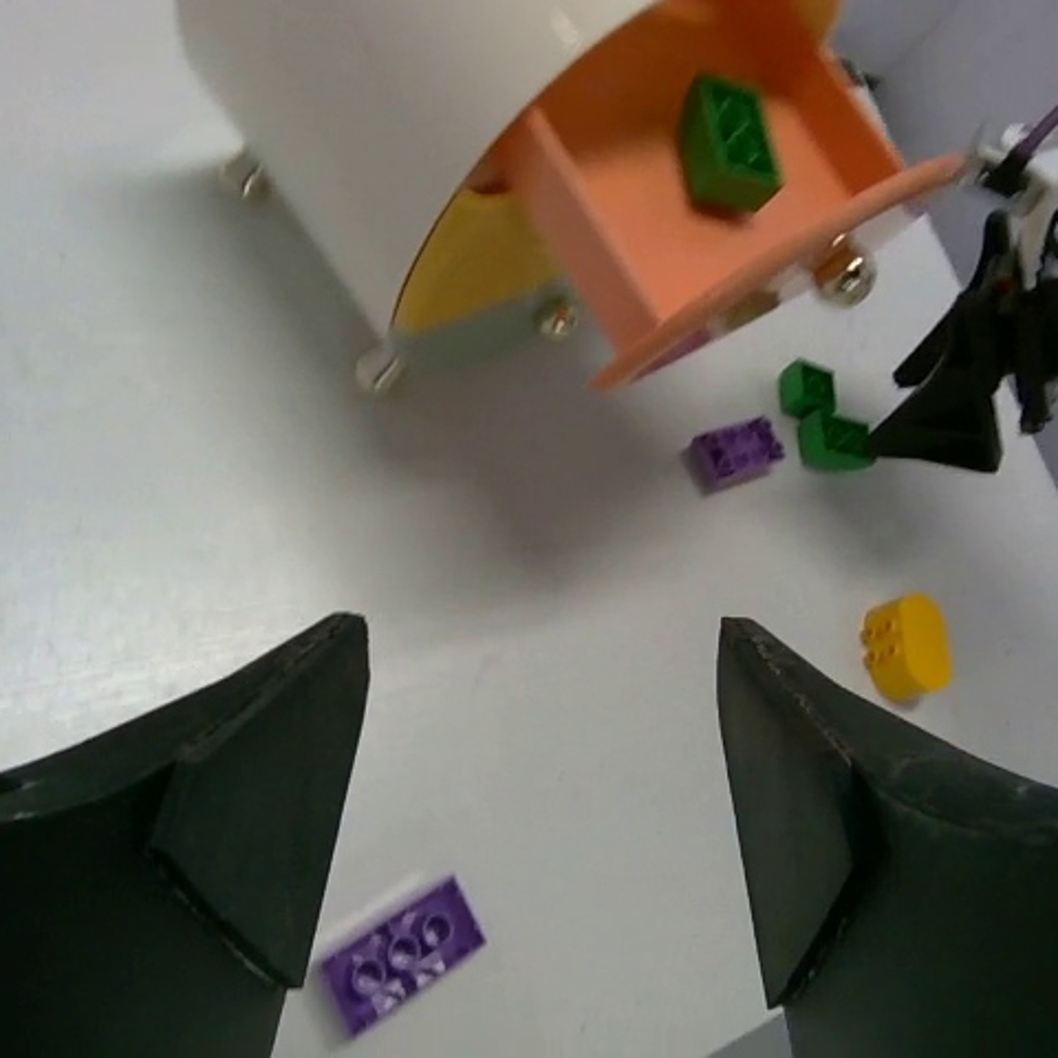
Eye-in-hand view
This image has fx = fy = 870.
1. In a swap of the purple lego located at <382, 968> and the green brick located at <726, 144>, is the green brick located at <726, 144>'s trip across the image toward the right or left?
left
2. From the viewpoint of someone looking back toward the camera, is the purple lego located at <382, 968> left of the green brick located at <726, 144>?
no
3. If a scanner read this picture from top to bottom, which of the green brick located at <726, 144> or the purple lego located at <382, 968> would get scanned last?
the purple lego
